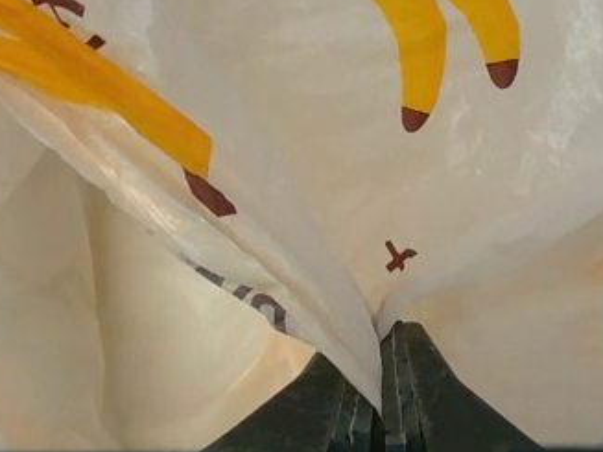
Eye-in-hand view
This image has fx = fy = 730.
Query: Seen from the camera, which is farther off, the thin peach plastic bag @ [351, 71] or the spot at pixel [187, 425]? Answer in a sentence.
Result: It would be the spot at pixel [187, 425].
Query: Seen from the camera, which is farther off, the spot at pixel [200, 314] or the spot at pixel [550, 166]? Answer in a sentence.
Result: It would be the spot at pixel [200, 314].
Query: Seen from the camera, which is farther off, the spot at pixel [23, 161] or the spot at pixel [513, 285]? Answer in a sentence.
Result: It would be the spot at pixel [23, 161].
